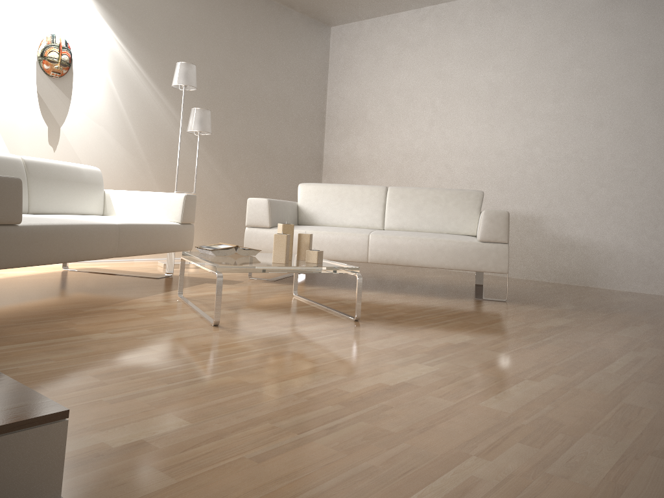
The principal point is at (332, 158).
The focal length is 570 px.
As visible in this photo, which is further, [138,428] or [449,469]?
[138,428]

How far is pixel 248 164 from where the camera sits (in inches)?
234

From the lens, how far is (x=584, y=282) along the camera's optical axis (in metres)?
4.87

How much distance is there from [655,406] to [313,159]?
5.30 meters

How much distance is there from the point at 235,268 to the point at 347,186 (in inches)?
84.7

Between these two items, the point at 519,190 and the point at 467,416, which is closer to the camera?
the point at 467,416

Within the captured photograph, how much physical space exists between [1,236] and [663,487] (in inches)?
94.6

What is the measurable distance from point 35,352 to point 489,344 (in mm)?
1681

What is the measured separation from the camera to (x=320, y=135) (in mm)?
6845

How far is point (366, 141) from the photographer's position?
21.4 ft

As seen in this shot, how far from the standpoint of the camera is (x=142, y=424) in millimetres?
1282

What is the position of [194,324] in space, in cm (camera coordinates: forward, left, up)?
(240, 58, -70)

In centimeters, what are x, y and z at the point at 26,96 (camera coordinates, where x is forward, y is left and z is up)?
(424, 228, 46)

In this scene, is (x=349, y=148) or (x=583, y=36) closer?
(x=583, y=36)

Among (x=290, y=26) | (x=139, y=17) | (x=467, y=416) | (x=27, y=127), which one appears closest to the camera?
(x=467, y=416)

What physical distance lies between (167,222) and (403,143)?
314cm

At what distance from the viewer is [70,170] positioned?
146 inches

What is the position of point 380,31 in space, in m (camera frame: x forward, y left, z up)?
(6.56, -0.56, 1.46)

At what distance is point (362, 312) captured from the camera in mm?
2939

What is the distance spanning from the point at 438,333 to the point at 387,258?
1.22 metres

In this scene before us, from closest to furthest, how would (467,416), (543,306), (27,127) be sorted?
(467,416) < (543,306) < (27,127)

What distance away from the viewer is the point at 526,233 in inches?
206

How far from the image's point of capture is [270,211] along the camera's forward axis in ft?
12.9
